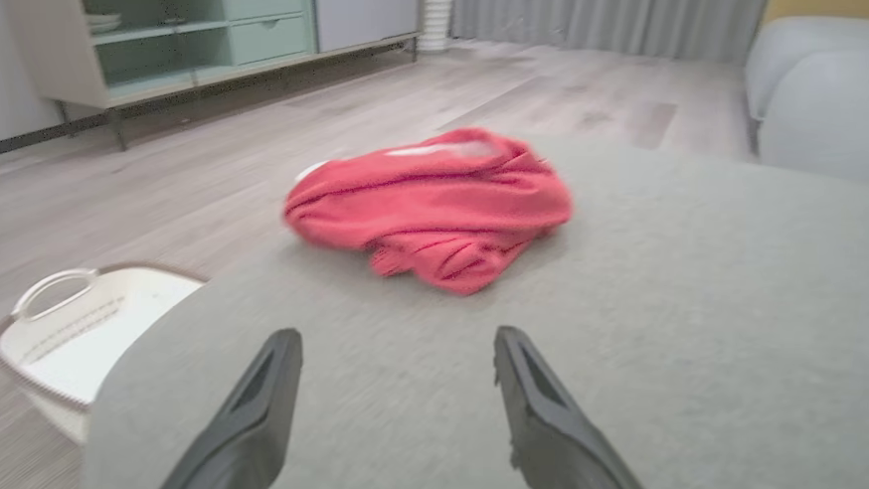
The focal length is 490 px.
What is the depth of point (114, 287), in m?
0.710
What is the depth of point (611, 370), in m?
0.209
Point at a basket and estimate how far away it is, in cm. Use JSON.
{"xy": [78, 337], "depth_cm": 67.9}
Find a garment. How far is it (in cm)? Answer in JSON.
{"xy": [436, 203], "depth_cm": 26.4}
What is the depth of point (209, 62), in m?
1.776
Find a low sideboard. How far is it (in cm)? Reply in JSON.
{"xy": [208, 29], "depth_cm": 166.8}
